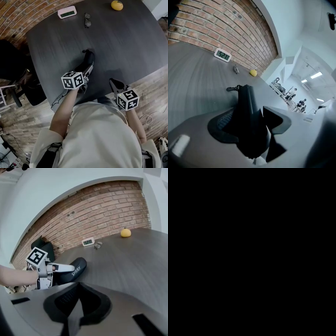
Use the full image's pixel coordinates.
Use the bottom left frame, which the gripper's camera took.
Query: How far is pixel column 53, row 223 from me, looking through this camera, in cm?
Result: Maybe 72.0 centimeters.
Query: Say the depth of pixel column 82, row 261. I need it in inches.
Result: That's 10.5 inches.
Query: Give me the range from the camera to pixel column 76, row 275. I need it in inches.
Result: It's 8.7 inches away.
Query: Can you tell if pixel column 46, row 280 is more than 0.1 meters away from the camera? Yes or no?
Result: Yes
